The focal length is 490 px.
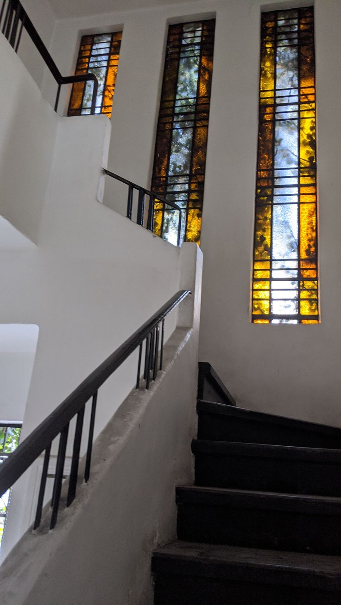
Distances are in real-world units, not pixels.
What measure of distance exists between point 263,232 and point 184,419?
3.06 meters

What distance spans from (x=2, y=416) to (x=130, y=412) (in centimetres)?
392

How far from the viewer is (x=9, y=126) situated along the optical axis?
354 centimetres

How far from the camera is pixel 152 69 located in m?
6.12

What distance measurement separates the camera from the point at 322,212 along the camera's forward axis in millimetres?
4984

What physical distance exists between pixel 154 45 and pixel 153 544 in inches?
238

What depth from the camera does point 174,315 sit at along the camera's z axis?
11.5ft

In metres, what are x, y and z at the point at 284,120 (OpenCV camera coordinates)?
(1.30, -2.09, 5.59)

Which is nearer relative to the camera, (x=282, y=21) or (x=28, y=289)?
(x=28, y=289)

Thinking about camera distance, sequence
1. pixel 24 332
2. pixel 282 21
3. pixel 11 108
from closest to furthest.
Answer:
pixel 11 108 < pixel 24 332 < pixel 282 21

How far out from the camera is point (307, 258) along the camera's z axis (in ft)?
16.3

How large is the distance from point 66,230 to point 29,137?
2.53ft

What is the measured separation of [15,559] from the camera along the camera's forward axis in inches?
48.5

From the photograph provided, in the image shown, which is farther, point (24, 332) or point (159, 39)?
point (159, 39)

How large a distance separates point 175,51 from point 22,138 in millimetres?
3467

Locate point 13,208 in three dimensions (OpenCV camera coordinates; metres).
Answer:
(-1.17, -0.70, 3.63)

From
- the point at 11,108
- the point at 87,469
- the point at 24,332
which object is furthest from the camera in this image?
the point at 24,332

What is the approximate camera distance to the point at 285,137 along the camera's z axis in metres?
5.52

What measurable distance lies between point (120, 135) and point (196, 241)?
1727 millimetres

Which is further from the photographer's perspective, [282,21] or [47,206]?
[282,21]

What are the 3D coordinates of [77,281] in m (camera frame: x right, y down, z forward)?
(-0.73, -0.16, 3.84)

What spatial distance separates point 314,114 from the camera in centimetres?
551

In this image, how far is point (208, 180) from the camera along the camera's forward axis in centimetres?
543
